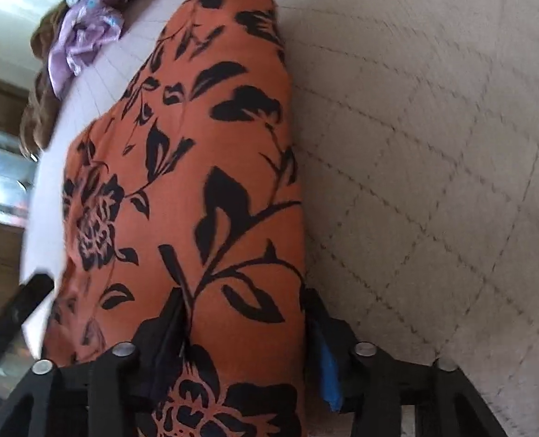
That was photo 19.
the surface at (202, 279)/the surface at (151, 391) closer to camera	surface at (151, 391)
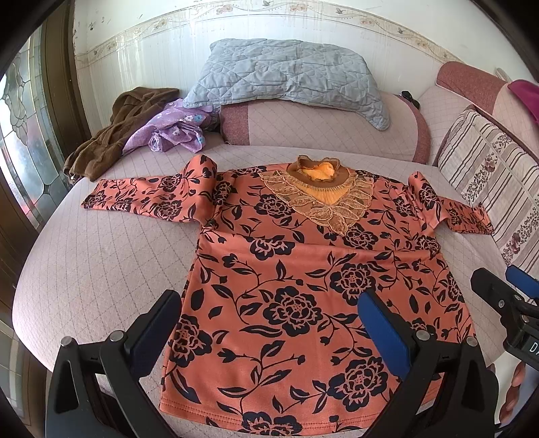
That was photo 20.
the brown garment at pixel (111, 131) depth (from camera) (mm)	511
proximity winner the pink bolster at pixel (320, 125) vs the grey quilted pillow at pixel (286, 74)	grey quilted pillow
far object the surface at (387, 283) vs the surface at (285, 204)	surface at (285, 204)
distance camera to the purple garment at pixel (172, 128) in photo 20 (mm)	522
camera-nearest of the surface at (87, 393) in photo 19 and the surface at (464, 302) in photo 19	surface at (87, 393) in photo 19
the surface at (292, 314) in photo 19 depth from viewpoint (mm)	97
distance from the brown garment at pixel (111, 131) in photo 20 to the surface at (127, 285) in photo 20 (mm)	599
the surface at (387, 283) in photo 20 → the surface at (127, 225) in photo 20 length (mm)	504
